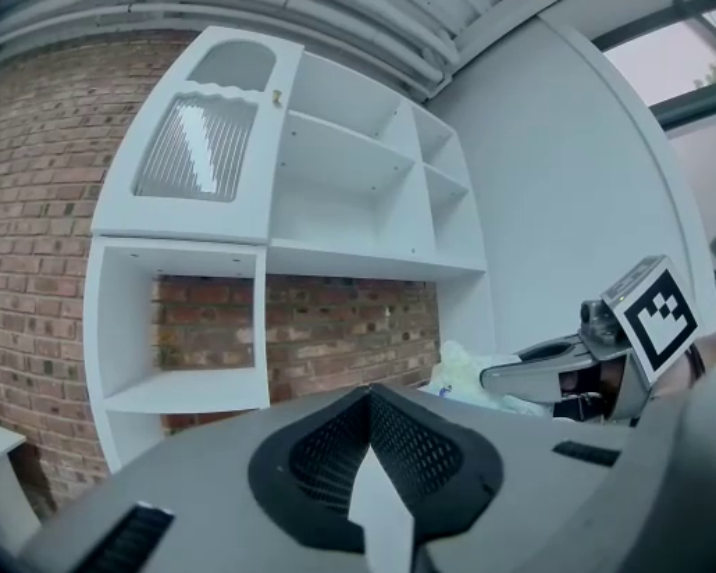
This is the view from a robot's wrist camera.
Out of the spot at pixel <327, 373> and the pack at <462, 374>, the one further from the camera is the spot at pixel <327, 373>.
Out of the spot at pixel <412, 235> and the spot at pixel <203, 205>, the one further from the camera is the spot at pixel <412, 235>.
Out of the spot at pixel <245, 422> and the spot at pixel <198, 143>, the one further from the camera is the spot at pixel <198, 143>.
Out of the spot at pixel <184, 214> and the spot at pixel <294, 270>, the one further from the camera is the spot at pixel <294, 270>.
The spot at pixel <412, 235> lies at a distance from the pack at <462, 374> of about 18.4 in.
